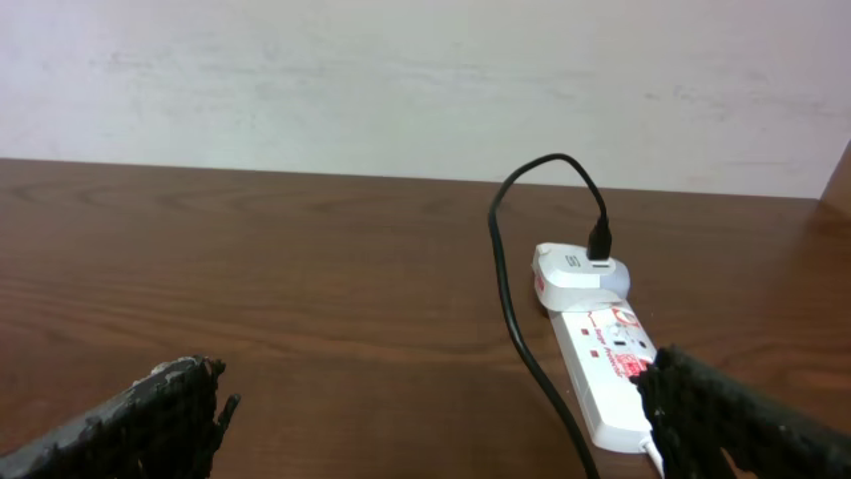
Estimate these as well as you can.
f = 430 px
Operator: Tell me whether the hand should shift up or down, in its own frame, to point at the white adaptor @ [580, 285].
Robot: Down.
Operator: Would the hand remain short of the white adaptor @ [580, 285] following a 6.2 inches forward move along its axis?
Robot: Yes.
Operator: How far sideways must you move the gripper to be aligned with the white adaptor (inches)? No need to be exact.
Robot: Right: 5 inches.
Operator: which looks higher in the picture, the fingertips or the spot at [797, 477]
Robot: The fingertips.
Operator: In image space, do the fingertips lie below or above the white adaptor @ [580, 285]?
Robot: Below.
